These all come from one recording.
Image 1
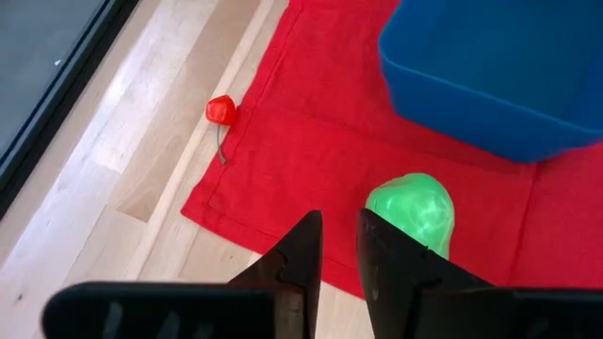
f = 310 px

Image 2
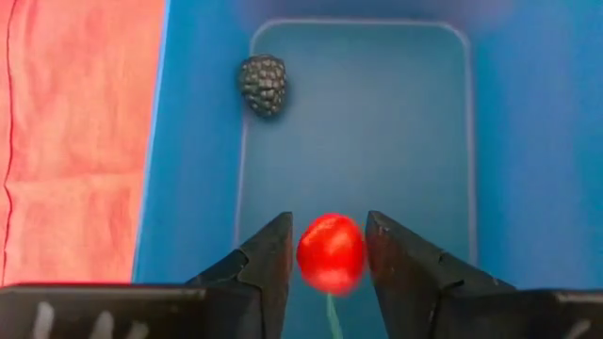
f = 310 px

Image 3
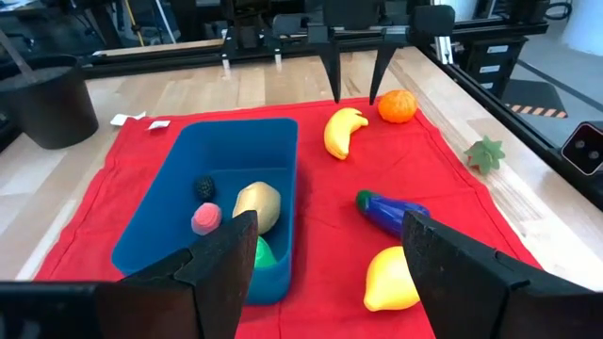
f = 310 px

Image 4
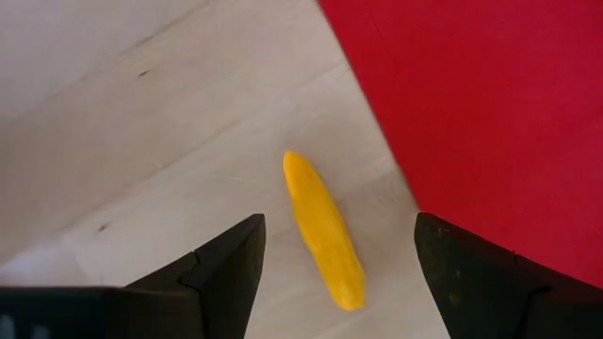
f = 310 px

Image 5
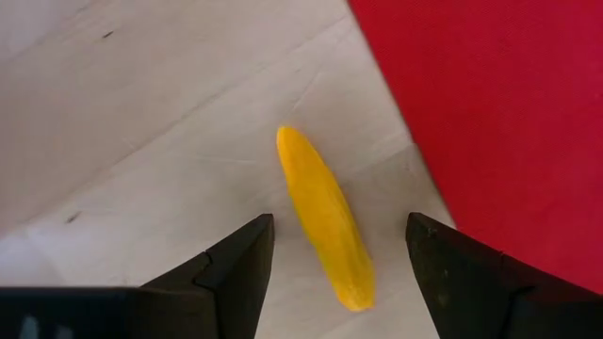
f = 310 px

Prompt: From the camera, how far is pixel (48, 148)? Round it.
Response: 4 inches.

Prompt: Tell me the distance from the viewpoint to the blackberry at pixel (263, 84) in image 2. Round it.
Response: 5 inches.

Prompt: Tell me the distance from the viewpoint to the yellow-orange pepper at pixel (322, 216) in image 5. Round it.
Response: 4 inches.

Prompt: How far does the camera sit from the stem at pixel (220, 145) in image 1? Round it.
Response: 10 inches.

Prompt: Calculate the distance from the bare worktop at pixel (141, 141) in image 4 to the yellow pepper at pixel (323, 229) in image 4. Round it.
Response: 3 inches.

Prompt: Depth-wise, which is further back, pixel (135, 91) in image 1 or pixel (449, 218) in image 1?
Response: Pixel (135, 91) in image 1.

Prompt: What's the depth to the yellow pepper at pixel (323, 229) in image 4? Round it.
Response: 4 inches.

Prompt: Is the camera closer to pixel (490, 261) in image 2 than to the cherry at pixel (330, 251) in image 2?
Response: No.

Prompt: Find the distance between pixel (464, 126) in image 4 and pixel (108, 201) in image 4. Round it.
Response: 5 inches.

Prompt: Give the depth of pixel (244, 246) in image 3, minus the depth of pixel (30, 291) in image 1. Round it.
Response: -6 inches.

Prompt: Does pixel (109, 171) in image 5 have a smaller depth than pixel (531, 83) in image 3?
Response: Yes.

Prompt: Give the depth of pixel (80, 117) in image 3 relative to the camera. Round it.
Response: 17 inches.

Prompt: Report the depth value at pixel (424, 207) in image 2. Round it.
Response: 5 inches.

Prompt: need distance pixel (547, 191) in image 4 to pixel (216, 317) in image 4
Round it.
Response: 5 inches.

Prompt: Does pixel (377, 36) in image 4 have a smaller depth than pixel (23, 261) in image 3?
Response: Yes.

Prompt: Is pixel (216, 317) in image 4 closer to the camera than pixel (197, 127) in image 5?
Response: Yes.

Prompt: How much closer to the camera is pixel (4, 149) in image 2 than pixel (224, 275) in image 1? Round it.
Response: 2 inches.

